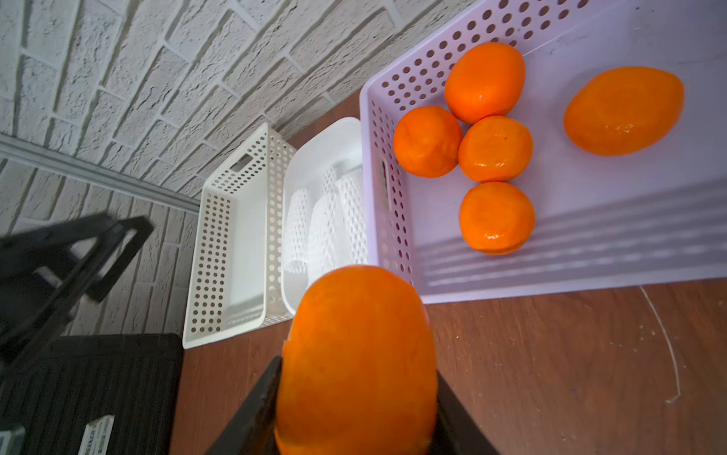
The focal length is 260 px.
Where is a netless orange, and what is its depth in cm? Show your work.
Position in the image: (357, 334)
Opposite edges: (283, 360), (436, 360)
Size in pixels = 436 - 283 = 153 px
Real size ≈ 4.2 cm
Depth = focal length × real size / size in pixels = 260 × 4.2 / 153 = 7.1 cm
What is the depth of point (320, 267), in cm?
32.0
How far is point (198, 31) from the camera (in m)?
0.396
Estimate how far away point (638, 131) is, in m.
0.185
